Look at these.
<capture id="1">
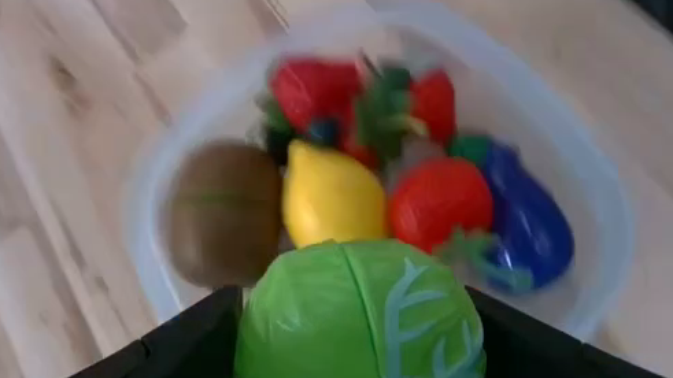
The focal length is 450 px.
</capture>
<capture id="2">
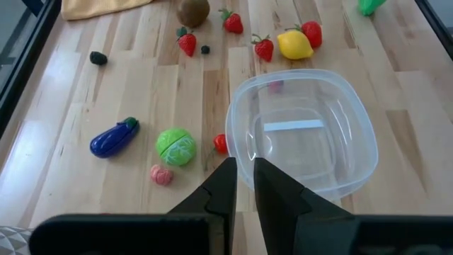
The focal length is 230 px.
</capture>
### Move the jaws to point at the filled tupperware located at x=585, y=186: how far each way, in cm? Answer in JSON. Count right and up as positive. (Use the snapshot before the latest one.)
{"right_cm": 10.5, "up_cm": 0.9}

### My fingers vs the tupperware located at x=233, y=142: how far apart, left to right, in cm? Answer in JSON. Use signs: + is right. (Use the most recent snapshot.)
{"right_cm": -0.3}

